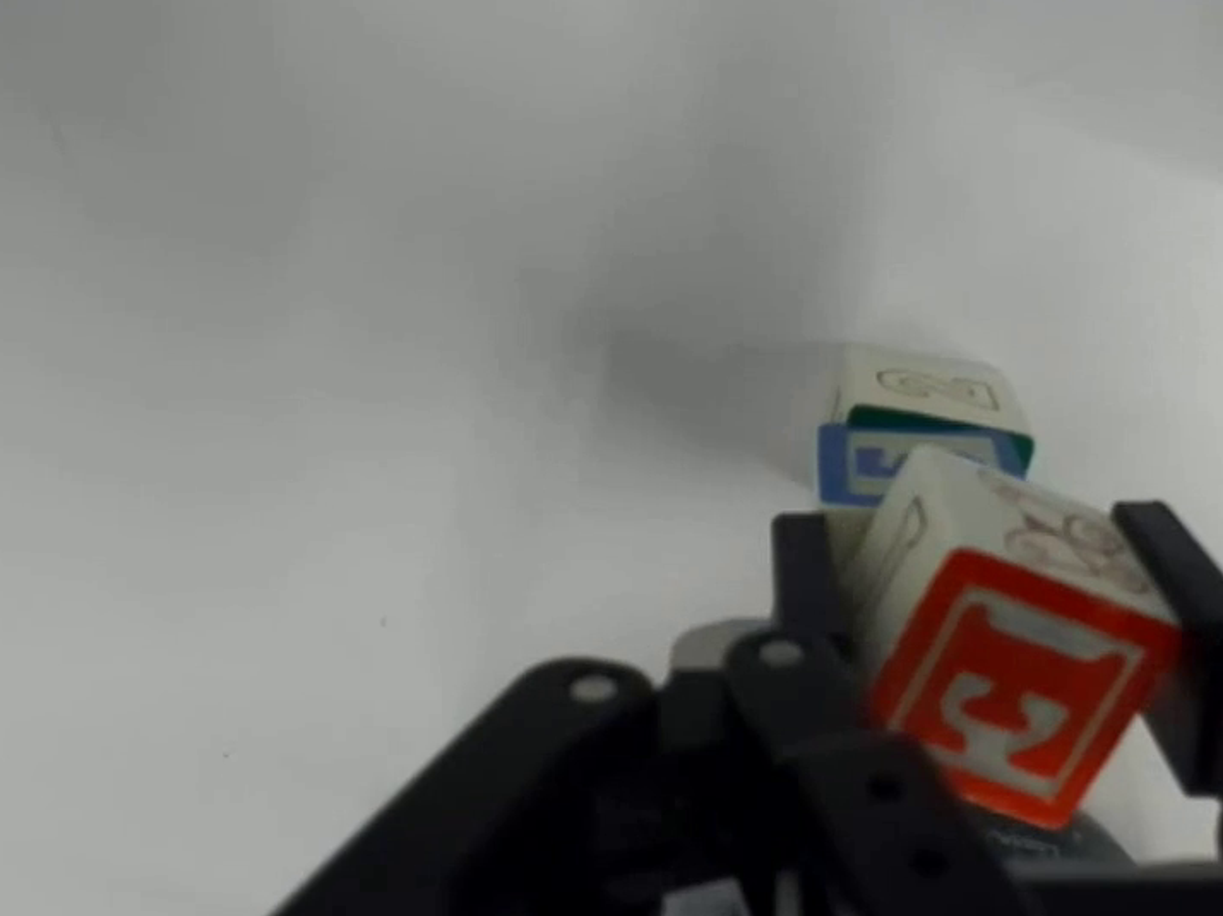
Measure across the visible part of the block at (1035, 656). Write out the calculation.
True size: about 3.6 cm
Opposite edges: (870, 546), (1132, 722)
Apparent size = sqrt((1132 - 870)^2 + (722 - 546)^2) = 316 px
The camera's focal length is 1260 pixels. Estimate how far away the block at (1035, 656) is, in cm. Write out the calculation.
Distance from the camera = focal length * true size / apparent size = 1260 * 3.6 / 316 = 14.4 cm
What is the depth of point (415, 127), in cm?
21.1
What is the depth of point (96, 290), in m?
0.223
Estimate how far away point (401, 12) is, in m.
0.204
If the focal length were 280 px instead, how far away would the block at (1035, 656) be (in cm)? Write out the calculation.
Distance from the camera = focal length * true size / apparent size = 280 * 3.6 / 316 = 3.2 cm
